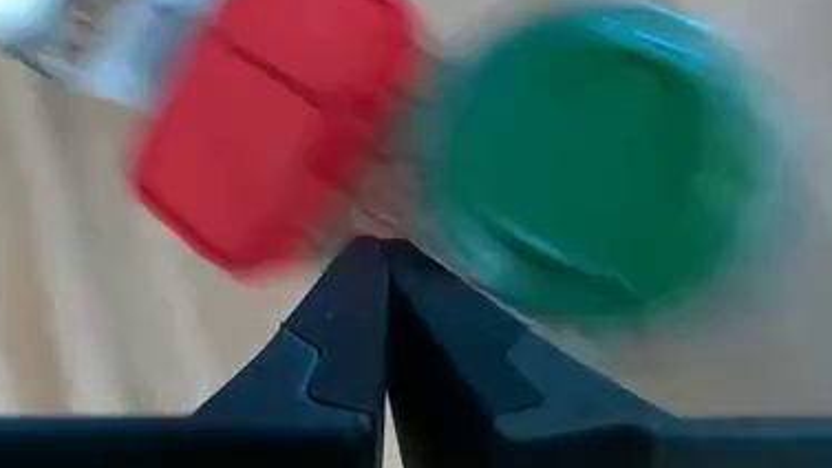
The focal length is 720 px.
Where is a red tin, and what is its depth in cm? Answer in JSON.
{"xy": [270, 107], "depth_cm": 13.9}
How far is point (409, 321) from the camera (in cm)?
8.1
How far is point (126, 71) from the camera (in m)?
0.184
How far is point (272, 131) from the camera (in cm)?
13.8
